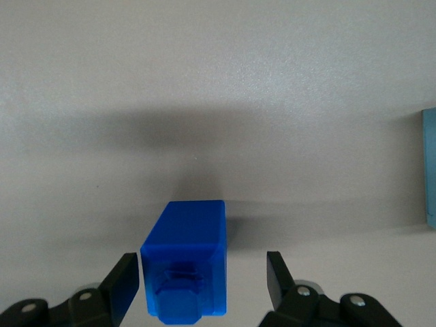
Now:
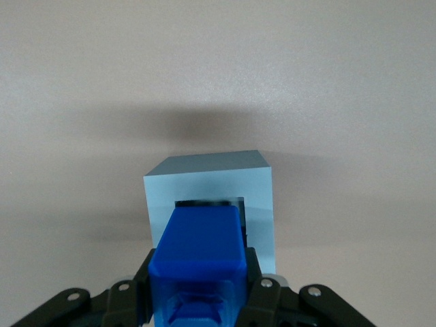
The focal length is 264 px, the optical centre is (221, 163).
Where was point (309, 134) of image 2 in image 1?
out of view
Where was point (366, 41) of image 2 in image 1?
out of view
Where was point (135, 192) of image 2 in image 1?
[376, 168]
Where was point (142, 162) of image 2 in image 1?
[388, 125]
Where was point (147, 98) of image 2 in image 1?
[401, 33]
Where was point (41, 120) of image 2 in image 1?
[247, 81]
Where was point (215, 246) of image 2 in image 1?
moved
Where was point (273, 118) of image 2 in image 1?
out of view
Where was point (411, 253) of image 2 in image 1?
out of view
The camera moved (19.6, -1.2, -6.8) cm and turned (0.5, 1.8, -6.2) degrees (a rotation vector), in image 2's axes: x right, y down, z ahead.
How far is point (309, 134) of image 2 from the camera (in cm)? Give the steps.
Same point in image 1: out of view, so can't triangulate
Estimated depth ~ 25.2 cm
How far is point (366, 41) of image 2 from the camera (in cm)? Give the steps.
Same point in image 1: out of view, so can't triangulate
Estimated depth ~ 23.6 cm
